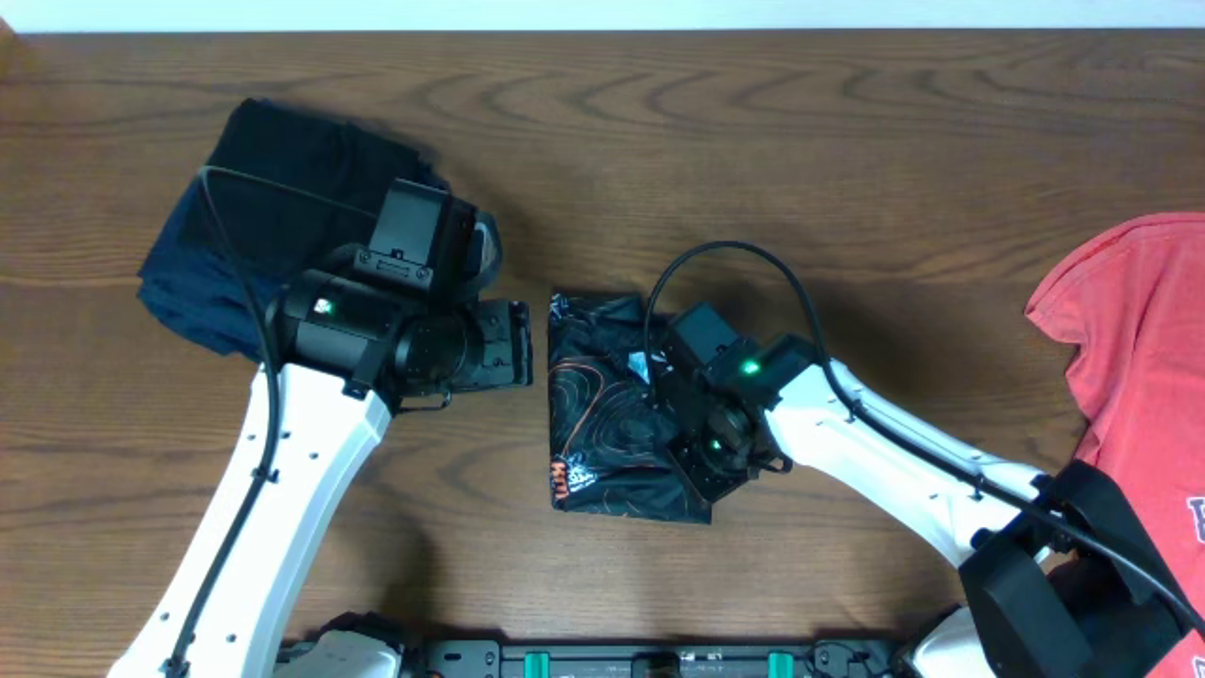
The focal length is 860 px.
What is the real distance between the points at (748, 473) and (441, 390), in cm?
28.8
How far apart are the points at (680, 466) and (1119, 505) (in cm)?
37.5
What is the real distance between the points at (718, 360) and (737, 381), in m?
0.062
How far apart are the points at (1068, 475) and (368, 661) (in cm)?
49.1
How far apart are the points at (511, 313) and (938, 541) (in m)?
0.326
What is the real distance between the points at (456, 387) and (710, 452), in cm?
23.7
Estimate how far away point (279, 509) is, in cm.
42.6
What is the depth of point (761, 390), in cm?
59.6
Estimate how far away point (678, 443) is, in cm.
76.7
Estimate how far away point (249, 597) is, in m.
0.409
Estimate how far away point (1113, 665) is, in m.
0.438
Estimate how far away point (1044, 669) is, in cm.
42.9
